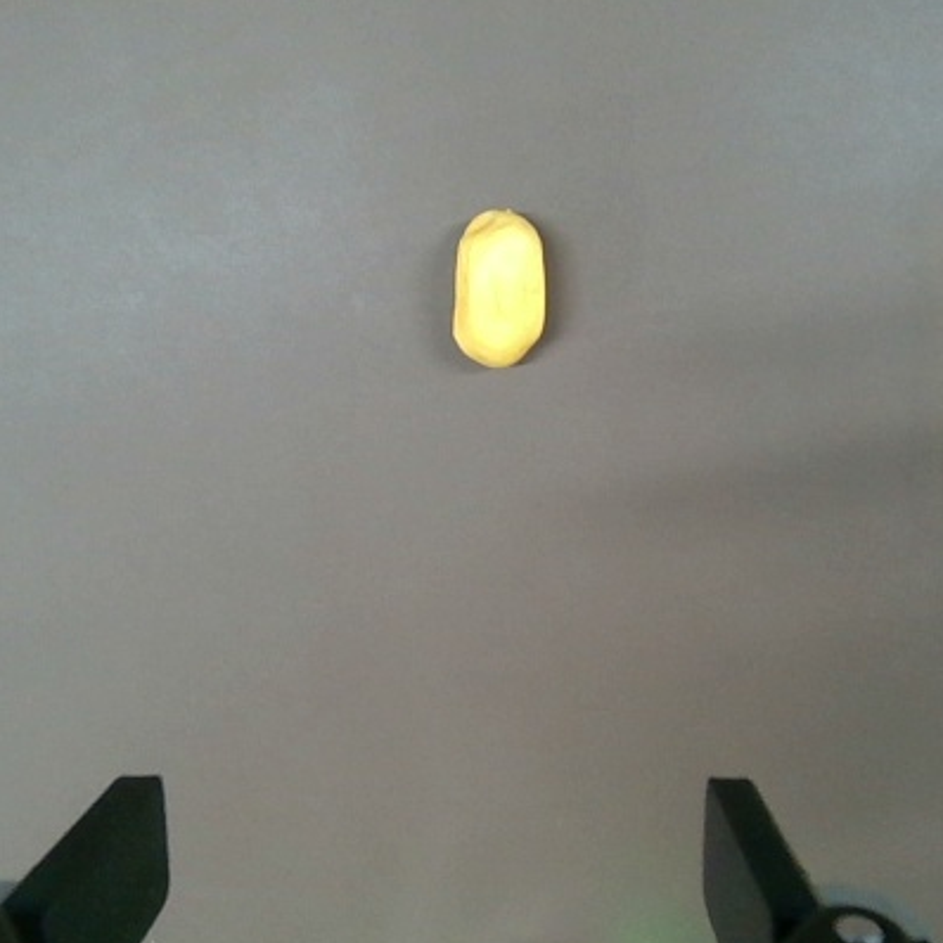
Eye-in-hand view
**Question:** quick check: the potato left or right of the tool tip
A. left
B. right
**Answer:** B

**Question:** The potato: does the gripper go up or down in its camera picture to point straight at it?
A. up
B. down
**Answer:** A

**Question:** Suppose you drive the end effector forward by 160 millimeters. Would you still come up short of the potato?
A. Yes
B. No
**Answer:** A

